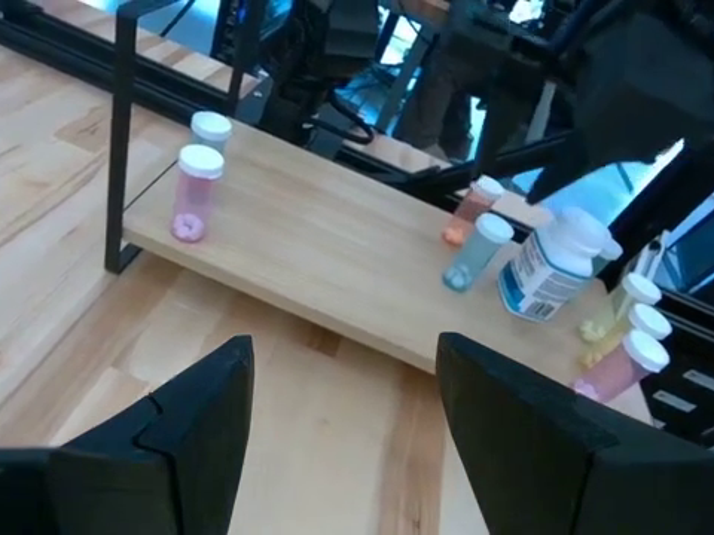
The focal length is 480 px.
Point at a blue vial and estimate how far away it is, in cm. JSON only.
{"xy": [493, 235], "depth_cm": 34.3}
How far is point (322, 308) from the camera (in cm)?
32.0
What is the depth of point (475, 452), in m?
0.087
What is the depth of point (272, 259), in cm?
33.8
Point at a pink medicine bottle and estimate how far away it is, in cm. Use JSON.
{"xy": [201, 161], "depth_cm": 28.8}
